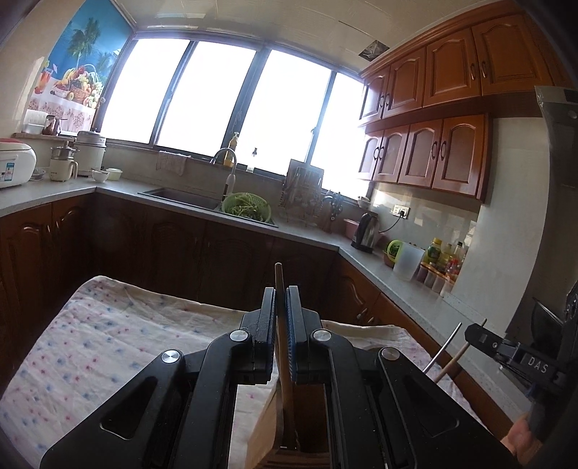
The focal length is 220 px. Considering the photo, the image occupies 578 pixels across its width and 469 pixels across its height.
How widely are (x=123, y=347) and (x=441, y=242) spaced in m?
1.428

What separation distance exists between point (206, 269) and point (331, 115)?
1.621 meters

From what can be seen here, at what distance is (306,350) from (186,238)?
3.630ft

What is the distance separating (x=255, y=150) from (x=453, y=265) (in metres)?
1.510

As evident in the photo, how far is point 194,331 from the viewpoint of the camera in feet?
1.145

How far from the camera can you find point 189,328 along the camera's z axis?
350 millimetres

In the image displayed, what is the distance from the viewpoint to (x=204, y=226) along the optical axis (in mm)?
1071

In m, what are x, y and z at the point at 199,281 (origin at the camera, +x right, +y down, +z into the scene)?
(-0.426, 0.242, 1.153)

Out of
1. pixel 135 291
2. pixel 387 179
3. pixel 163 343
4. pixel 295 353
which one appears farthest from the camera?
pixel 387 179

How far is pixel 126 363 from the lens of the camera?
223mm

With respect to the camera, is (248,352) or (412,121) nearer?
(248,352)

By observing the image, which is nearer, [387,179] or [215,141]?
[387,179]

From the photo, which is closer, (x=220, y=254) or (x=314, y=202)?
(x=220, y=254)

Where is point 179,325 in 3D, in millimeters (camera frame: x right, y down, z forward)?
(-174, 158, 347)

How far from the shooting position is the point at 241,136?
165.7cm

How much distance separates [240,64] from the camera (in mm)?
1491

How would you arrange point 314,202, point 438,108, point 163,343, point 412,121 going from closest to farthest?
point 163,343, point 438,108, point 412,121, point 314,202

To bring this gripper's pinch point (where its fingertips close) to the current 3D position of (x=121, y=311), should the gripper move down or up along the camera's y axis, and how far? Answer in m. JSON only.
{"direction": "down", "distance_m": 0.100}

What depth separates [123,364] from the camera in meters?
0.219

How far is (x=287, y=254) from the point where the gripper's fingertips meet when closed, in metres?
1.049

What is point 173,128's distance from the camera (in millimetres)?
1566

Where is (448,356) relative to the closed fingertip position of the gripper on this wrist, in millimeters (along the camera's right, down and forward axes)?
(458, 288, 271)

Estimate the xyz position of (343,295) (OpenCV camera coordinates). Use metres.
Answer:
(0.320, 0.286, 1.036)

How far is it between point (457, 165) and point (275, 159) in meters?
1.348

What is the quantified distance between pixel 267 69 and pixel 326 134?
797mm

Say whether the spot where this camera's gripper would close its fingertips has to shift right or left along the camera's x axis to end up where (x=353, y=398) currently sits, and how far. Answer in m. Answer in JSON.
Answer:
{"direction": "right", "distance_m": 0.022}

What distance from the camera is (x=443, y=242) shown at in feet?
3.374
